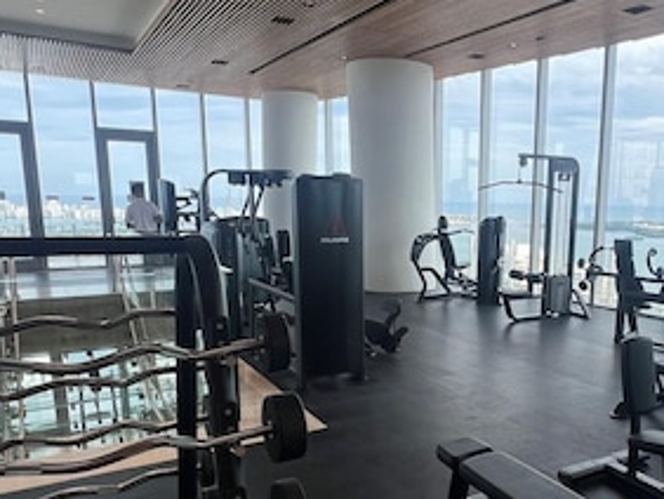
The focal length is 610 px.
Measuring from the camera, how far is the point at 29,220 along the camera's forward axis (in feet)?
42.9

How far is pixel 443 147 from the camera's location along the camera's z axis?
11.1 metres

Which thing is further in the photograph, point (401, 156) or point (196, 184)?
point (196, 184)

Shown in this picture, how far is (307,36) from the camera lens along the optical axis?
851 cm

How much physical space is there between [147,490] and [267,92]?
34.1 feet

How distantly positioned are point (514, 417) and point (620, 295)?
104 inches

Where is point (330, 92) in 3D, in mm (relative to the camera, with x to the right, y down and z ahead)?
(146, -3034, 12840)

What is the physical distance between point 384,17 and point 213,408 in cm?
638

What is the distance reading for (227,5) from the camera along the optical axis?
7.41 meters

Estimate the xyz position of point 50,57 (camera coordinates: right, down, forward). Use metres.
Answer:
(-4.12, -2.86, 11.00)

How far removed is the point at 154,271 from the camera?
10.2 meters

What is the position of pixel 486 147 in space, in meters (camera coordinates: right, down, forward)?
(2.65, -1.68, 10.15)

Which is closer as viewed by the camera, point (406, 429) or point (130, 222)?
point (406, 429)

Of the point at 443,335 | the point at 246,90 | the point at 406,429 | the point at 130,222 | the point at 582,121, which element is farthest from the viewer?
the point at 246,90

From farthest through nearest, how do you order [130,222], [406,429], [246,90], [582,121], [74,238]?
1. [246,90]
2. [130,222]
3. [582,121]
4. [406,429]
5. [74,238]

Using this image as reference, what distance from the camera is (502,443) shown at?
3.61 meters

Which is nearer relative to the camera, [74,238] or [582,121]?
[74,238]

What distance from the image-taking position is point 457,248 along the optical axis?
37.4ft

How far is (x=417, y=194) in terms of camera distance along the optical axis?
30.8 ft

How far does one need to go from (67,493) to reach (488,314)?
6.43 m

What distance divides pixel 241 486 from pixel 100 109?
1243cm

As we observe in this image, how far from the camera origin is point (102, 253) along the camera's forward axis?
1.87 meters

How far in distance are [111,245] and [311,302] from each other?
3.23m
